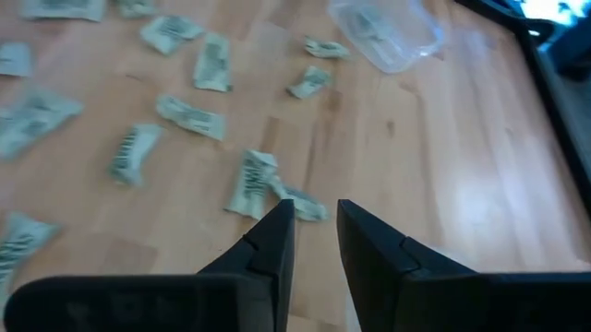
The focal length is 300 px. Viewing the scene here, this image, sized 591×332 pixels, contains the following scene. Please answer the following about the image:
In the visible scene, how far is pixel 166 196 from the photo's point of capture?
0.673ft

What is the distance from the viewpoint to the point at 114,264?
0.176 meters

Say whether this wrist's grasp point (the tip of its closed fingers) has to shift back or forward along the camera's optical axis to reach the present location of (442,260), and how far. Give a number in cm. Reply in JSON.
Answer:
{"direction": "back", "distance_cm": 4.4}

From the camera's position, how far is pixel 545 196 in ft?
1.146

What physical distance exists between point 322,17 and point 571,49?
333.0cm

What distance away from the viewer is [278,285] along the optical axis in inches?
2.41

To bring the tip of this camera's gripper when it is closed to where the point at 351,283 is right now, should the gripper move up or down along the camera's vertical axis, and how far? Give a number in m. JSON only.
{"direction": "down", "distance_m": 0.018}

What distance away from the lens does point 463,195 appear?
0.304 meters

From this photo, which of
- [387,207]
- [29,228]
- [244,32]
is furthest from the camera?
[244,32]

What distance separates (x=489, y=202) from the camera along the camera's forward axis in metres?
0.313

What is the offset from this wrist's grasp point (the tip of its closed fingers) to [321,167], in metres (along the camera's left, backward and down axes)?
(-0.014, -0.152, -0.016)

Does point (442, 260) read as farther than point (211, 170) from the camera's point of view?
No

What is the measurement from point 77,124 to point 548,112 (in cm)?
58.6

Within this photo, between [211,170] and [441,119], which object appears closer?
[211,170]

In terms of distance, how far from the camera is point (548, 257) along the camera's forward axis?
0.303m

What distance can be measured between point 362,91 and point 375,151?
77 mm

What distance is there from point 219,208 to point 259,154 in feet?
0.172

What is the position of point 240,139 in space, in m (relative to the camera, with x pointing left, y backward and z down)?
(0.043, -0.247, -0.020)

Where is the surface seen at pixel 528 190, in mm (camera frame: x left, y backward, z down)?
(-272, -344, 31)

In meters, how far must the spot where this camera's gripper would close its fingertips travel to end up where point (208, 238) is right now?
0.118

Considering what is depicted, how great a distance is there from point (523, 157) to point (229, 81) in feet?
1.203

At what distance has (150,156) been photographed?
21.5 cm

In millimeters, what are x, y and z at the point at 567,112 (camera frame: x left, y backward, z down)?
(-403, -439, -75)

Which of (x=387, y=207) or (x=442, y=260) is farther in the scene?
(x=387, y=207)

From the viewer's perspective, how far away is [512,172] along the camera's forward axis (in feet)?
1.152

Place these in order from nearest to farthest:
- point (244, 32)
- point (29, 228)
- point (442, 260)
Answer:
point (442, 260), point (29, 228), point (244, 32)

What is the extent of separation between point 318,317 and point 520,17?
0.644 m
